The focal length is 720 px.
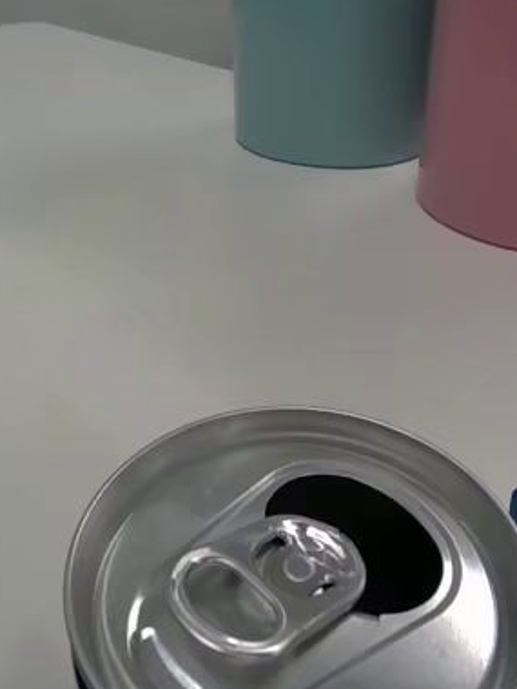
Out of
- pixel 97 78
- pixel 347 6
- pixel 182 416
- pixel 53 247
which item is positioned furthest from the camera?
pixel 97 78

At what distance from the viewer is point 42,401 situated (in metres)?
0.267

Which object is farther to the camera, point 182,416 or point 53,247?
point 53,247

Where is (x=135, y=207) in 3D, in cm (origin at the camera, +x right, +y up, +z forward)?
(-7.4, 8.2, 42.2)

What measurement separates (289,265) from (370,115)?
0.532 feet

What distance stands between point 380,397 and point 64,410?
0.388 feet

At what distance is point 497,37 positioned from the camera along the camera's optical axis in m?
0.336

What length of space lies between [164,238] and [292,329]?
11.3 cm

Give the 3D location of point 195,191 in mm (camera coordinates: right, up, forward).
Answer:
(-40, 97, 446)

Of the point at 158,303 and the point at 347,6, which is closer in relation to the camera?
the point at 158,303

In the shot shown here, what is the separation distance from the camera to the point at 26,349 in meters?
0.296

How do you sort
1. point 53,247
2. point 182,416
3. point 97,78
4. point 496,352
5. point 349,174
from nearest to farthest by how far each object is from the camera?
point 182,416
point 496,352
point 53,247
point 349,174
point 97,78

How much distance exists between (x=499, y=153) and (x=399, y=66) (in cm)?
12.6

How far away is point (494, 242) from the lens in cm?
38.6

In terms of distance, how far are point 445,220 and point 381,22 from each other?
134 mm

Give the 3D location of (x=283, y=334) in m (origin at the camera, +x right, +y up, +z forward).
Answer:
(0.011, 0.005, 0.310)

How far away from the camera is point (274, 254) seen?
37.3cm

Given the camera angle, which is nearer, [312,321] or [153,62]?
[312,321]

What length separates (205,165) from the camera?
1.592 ft

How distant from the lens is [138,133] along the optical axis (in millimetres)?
547

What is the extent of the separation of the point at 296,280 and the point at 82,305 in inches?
4.06

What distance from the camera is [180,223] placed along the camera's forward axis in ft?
1.329

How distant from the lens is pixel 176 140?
0.531 m
